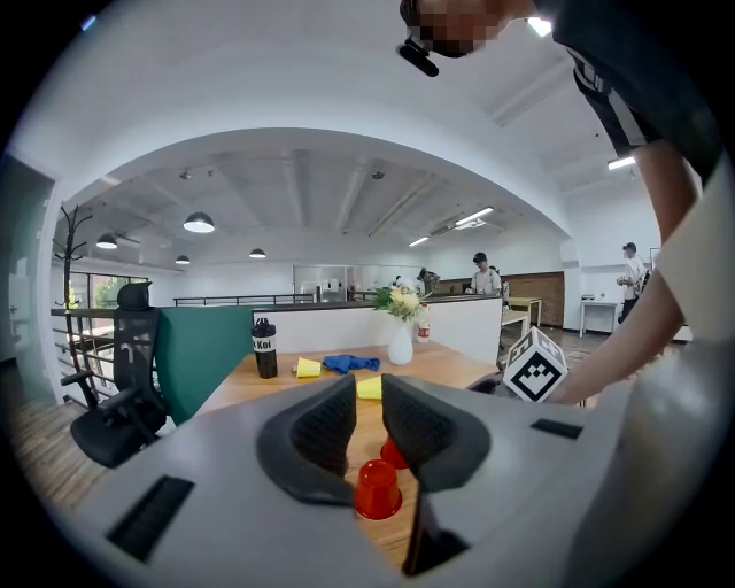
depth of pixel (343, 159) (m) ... 2.67
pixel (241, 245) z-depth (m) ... 4.68
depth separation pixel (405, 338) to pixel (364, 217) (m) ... 4.33
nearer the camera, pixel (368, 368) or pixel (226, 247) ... pixel (368, 368)
